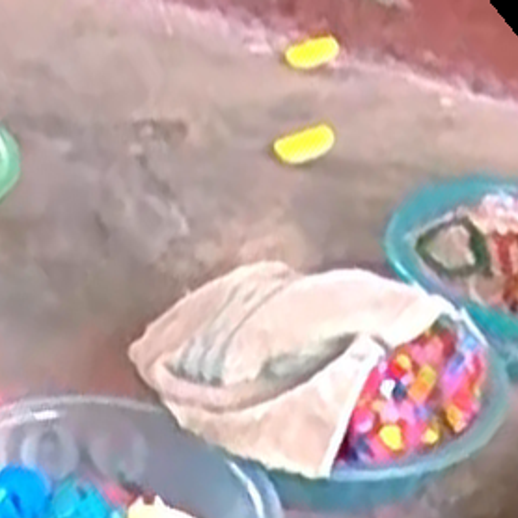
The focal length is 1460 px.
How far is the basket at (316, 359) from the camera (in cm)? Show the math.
Edges: (141, 380), (507, 380)
Physical size ~ 25.0 cm
Size in the image = 507 - 141 = 366 px
Depth = focal length * physical size / size in the image = 1460 * 25.0 / 366 = 99.7 cm
